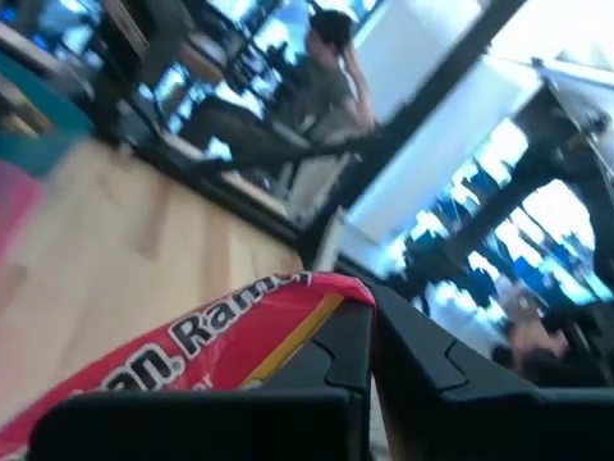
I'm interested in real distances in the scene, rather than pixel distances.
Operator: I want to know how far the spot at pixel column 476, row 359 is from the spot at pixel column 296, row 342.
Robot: 38 millimeters.
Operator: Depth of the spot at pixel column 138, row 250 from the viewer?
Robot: 430 millimeters.
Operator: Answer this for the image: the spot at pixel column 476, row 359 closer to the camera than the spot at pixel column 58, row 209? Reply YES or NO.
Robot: YES.
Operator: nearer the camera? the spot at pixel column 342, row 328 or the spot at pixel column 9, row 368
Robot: The spot at pixel column 342, row 328.
